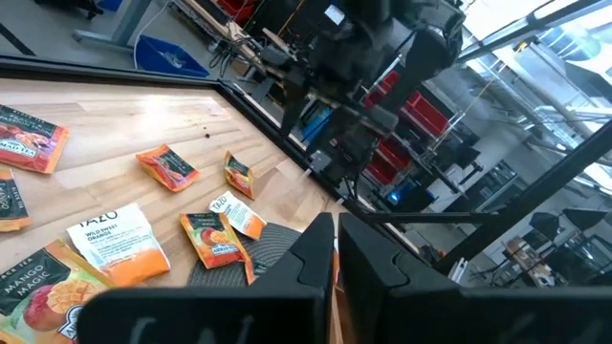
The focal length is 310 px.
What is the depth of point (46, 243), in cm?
23.3
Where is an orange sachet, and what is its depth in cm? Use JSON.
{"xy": [168, 168], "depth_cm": 39.9}
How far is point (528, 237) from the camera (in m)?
4.793
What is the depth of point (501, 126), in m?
4.458
